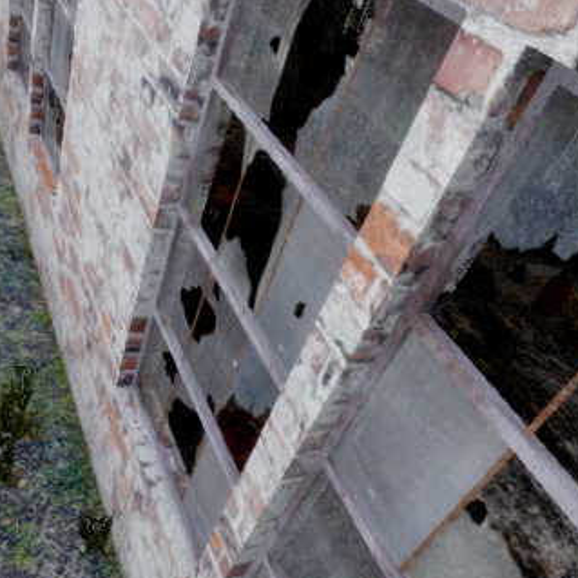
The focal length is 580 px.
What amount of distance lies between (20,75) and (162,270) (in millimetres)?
6143

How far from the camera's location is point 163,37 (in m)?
3.60

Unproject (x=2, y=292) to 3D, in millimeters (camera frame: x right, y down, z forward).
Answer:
(-3201, 83, 6536)

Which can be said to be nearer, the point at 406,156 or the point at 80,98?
the point at 406,156

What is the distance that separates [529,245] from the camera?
13.7 m

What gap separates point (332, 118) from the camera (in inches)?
574

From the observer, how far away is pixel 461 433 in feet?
23.8

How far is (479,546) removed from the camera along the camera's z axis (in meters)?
5.74

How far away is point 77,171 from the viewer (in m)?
5.38

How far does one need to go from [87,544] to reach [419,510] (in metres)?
3.41

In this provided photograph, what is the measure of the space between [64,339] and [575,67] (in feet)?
18.0

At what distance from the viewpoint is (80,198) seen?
528 cm

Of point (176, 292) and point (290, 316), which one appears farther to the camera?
point (290, 316)

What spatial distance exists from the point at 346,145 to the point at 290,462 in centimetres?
1315

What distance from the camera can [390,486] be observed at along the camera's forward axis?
601 centimetres

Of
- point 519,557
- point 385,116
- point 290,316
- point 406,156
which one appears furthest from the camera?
point 385,116

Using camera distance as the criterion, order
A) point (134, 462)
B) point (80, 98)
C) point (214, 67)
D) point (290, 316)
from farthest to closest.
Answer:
point (290, 316)
point (80, 98)
point (134, 462)
point (214, 67)

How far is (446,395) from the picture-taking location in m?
7.85

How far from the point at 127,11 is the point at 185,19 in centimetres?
104

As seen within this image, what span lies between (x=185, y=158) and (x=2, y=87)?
22.8ft

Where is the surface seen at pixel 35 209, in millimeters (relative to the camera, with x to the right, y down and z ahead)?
(-3024, -889, 7143)

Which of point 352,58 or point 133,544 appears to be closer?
point 133,544

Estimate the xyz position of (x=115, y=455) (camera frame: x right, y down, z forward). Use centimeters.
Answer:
(-139, 134, 445)
